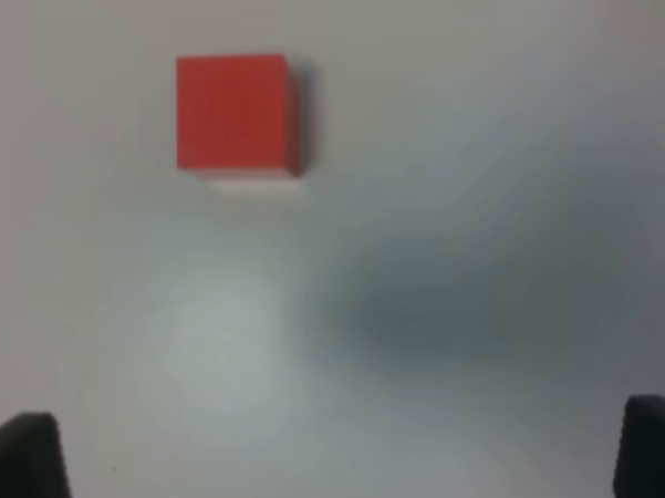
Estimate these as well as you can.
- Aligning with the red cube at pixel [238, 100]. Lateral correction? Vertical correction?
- Left 25 millimeters and up 35 millimeters.
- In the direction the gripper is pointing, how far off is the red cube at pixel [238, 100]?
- 150 millimeters.
